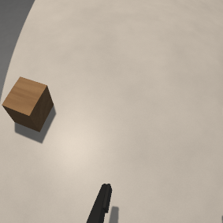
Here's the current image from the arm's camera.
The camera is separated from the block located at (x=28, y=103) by 13 centimetres.
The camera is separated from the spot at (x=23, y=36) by 20 centimetres.
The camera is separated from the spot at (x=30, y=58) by 18 centimetres.
